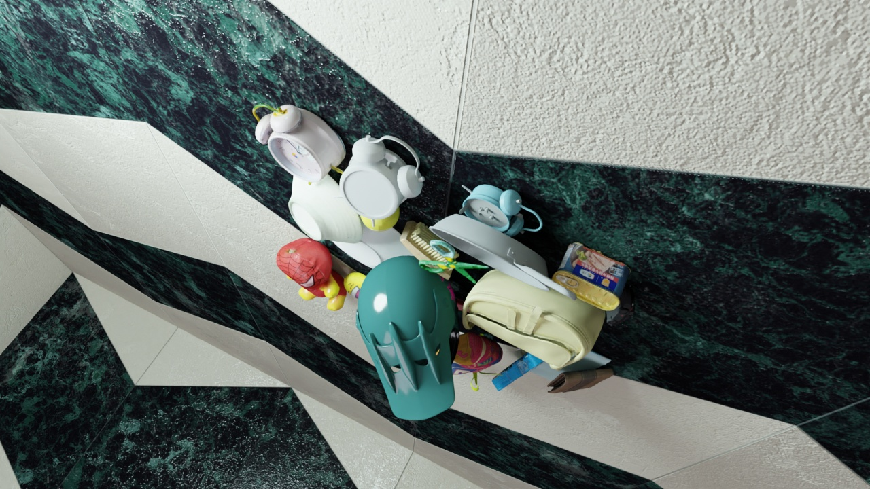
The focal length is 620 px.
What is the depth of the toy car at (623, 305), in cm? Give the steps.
Opposite edges: (631, 290), (606, 323)
Physical span across the line of sight ~ 6.3 cm
Span in pixels = sqrt((631 - 606)**2 + (323 - 290)**2) = 41 px
Distance = focal length * physical span / span in pixels = 620 * 6.3 / 41 = 95.3 cm
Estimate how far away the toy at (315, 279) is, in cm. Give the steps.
Opposite edges: (290, 242), (341, 308)
Physical span across the line of sight ~ 18.5 cm
Span in pixels = sqrt((341 - 290)**2 + (308 - 242)**2) = 83 px
Distance = focal length * physical span / span in pixels = 620 * 18.5 / 83 = 138.2 cm
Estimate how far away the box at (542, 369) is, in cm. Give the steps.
Opposite edges: (493, 377), (611, 374)
Physical span across the line of sight ~ 23.8 cm
Span in pixels = sqrt((611 - 493)**2 + (377 - 374)**2) = 118 px
Distance = focal length * physical span / span in pixels = 620 * 23.8 / 118 = 125.1 cm
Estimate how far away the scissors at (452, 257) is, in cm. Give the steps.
Opposite edges: (431, 239), (485, 269)
Physical span across the line of sight ~ 10.2 cm
Span in pixels = sqrt((485 - 431)**2 + (269 - 239)**2) = 62 px
Distance = focal length * physical span / span in pixels = 620 * 10.2 / 62 = 102.0 cm
